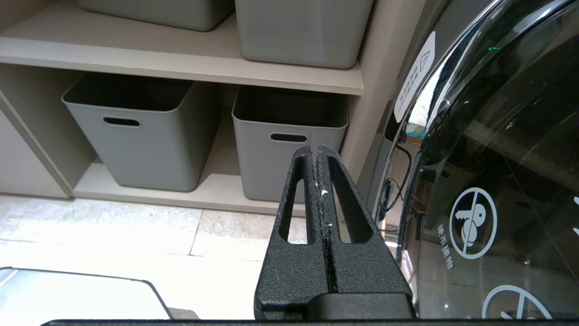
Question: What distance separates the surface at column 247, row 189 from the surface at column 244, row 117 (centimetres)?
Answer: 20.5 cm.

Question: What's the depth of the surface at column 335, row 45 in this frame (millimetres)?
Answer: 531 mm.

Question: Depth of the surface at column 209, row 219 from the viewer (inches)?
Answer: 31.8 in.

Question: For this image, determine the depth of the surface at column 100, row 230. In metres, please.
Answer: 0.766 m.

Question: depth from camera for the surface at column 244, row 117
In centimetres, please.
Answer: 71.6 cm.

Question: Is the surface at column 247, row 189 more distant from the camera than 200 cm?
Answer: No.

